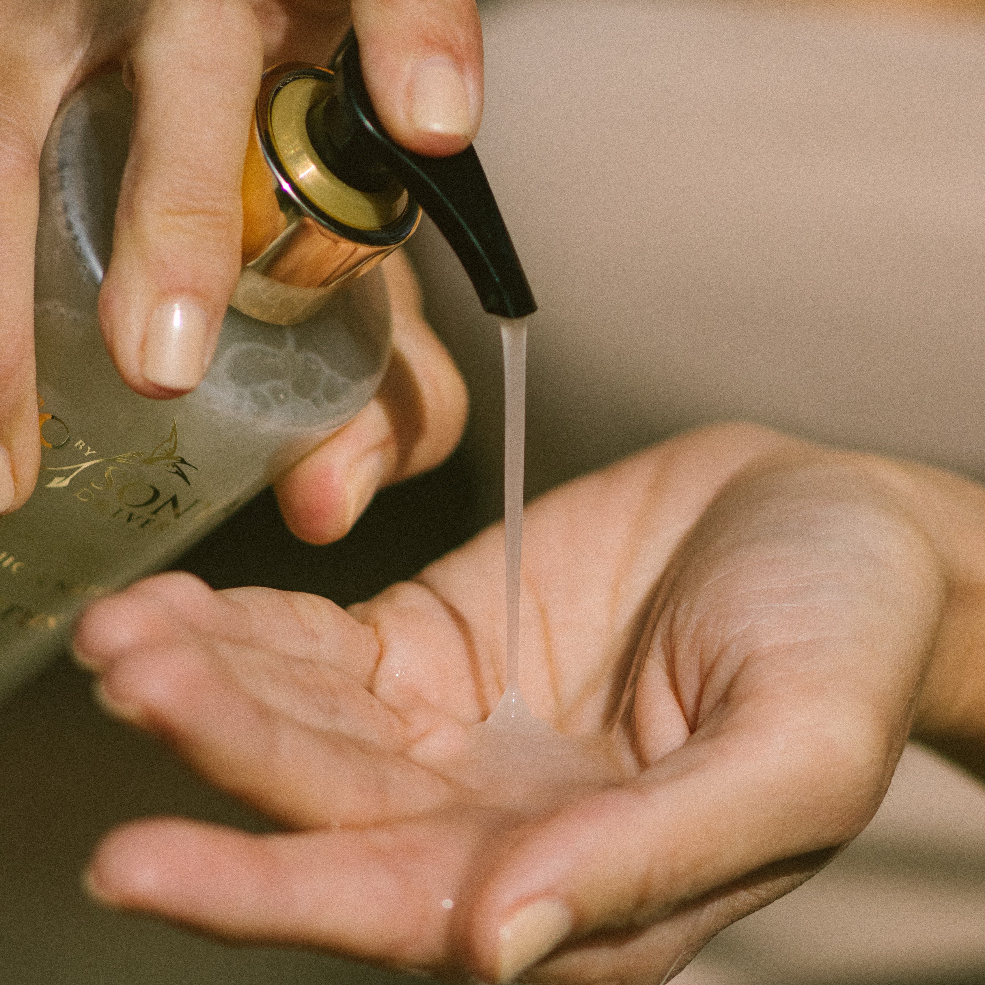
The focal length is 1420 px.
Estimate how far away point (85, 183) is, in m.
0.207
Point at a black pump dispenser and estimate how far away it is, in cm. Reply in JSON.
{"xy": [425, 182], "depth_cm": 19.1}
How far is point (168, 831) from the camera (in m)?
0.154
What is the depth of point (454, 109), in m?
0.193
